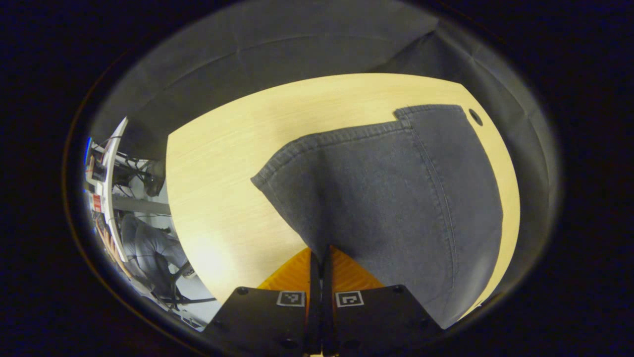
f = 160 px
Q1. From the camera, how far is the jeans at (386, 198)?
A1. ~15.4 centimeters

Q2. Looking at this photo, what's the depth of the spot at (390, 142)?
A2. ~16.7 centimeters

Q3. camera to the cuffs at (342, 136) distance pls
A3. ~16.4 centimeters

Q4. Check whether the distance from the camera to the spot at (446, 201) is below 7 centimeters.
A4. no

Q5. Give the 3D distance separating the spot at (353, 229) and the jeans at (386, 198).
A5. ~5.0 centimeters

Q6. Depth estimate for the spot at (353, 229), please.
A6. ~14.6 centimeters

